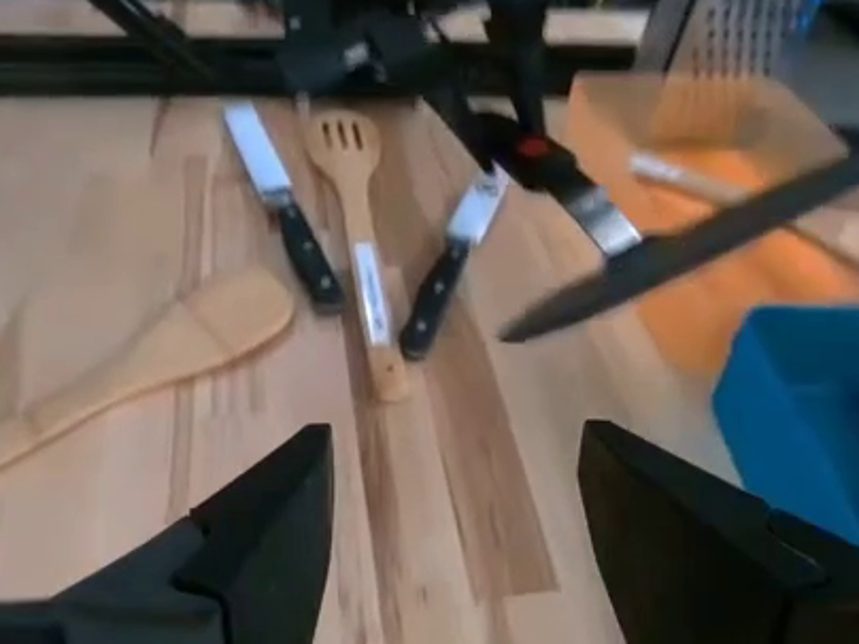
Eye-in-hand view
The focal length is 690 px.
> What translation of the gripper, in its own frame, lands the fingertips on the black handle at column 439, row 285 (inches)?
Right by 0.4 inches, down by 3.0 inches, forward by 13.1 inches
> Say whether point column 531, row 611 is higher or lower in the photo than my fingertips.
Lower
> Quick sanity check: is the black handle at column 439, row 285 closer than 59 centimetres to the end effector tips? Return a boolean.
True
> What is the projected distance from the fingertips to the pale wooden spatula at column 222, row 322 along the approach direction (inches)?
About 12.0 inches
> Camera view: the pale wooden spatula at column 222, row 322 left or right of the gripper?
Left
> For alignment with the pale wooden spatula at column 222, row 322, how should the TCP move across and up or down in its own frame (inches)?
Left by 4.9 inches, down by 3.6 inches
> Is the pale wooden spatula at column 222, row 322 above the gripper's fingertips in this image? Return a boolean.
True
